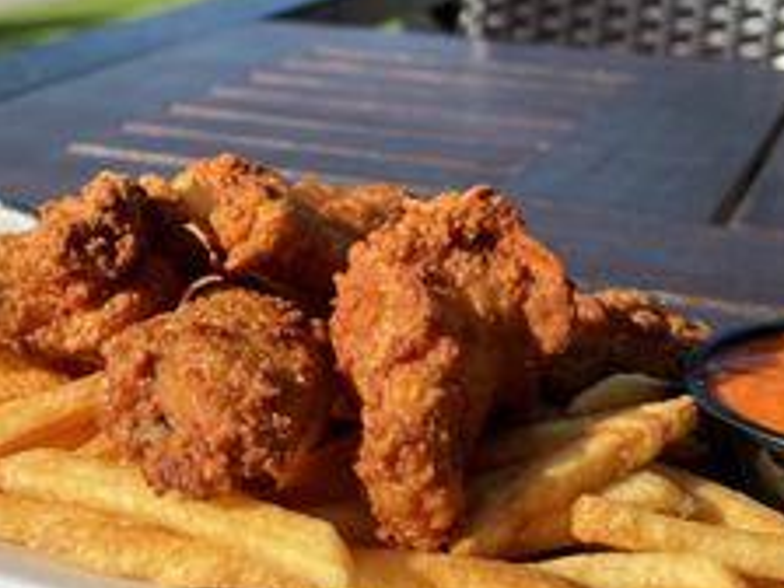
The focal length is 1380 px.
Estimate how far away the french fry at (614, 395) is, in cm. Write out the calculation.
Endpoints: (563, 411), (678, 383)
Actual size ~ 2.8 cm
Apparent size = sqrt((678 - 563)**2 + (411 - 383)**2) = 118 px
Distance = focal length * actual size / apparent size = 1380 * 2.8 / 118 = 32.7 cm
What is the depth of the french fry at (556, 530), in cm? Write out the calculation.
Endpoints: (509, 553), (691, 502)
Actual size ~ 3.9 cm
Apparent size = sqrt((691 - 509)**2 + (553 - 502)**2) = 189 px
Distance = focal length * actual size / apparent size = 1380 * 3.9 / 189 = 28.5 cm
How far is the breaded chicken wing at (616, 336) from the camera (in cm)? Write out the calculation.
Endpoints: (566, 346), (706, 335)
Actual size ~ 3.6 cm
Apparent size = sqrt((706 - 566)**2 + (346 - 335)**2) = 140 px
Distance = focal length * actual size / apparent size = 1380 * 3.6 / 140 = 35.5 cm
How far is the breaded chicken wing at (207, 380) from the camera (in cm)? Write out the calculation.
Endpoints: (104, 395), (343, 395)
Actual size ~ 5.0 cm
Apparent size = 343 - 104 = 239 px
Distance = focal length * actual size / apparent size = 1380 * 5.0 / 239 = 28.9 cm
